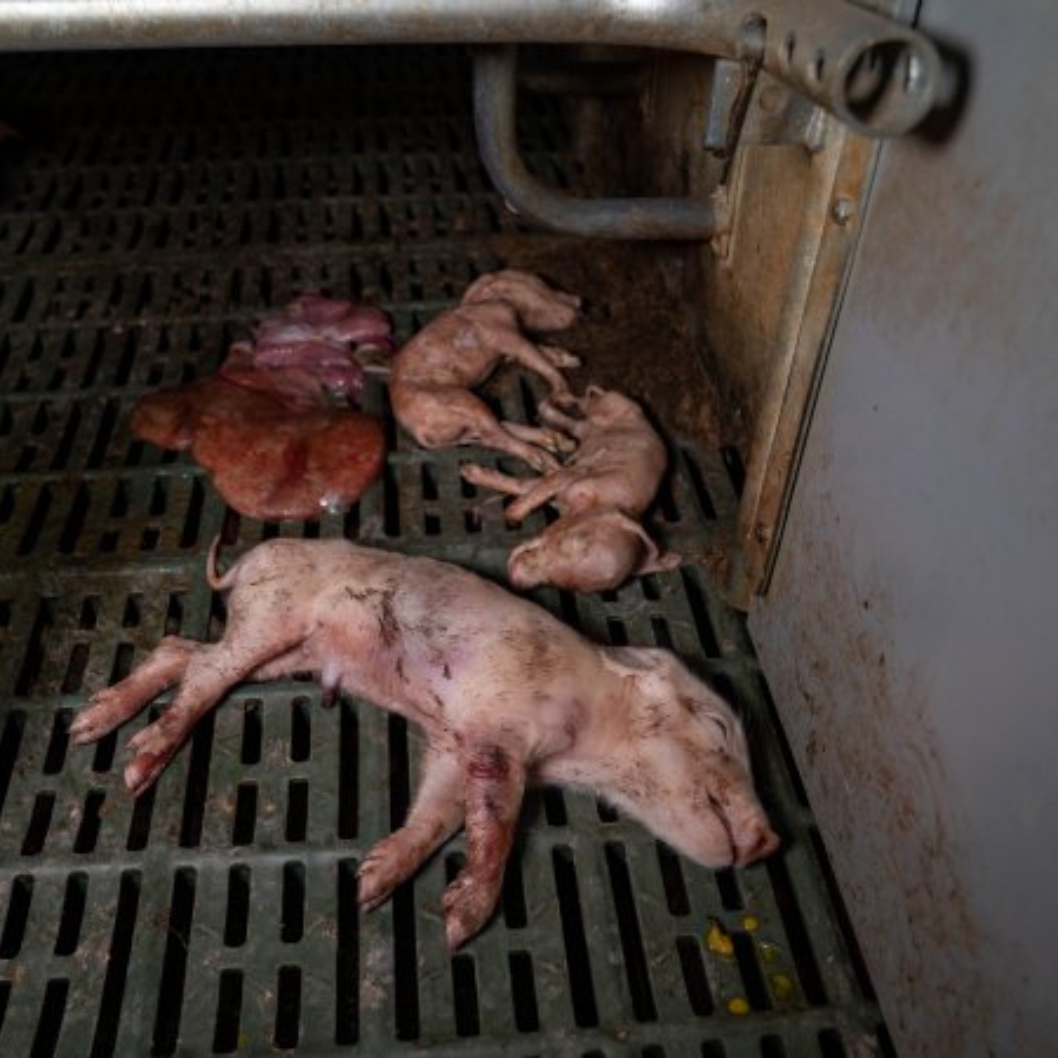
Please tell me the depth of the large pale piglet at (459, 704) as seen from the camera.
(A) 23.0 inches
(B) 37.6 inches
B
